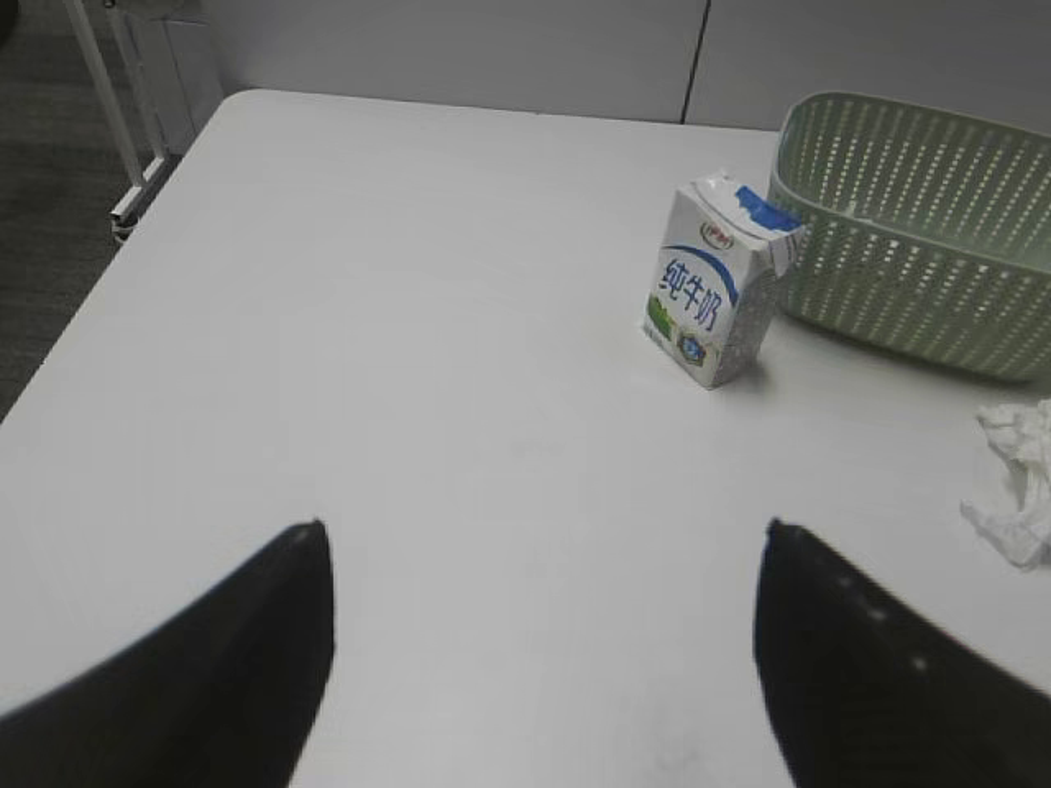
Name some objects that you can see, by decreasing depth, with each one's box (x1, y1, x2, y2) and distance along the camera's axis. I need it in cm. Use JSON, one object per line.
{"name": "green plastic basket", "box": [770, 92, 1051, 381], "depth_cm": 60.3}
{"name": "white milk carton", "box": [644, 172, 805, 389], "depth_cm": 43.2}

